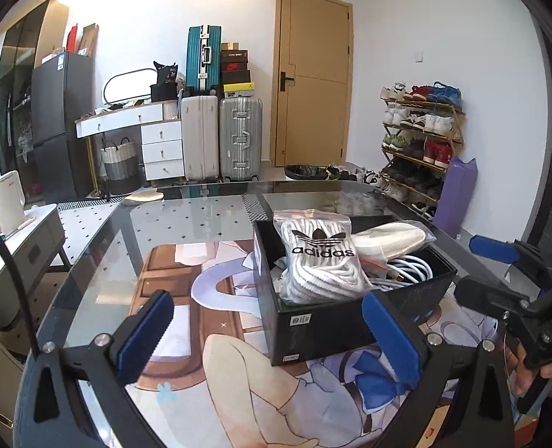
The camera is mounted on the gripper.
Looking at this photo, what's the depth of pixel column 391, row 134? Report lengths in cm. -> It's roughly 156.4 cm from the lens.
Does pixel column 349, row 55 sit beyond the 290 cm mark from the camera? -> no
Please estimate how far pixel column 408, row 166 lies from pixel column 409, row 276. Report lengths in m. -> Roughly 1.730 m.
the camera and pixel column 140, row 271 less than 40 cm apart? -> yes
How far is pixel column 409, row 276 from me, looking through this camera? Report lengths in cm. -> I'd say 17.3 cm.
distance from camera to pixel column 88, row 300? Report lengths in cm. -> Approximately 18.5 cm.
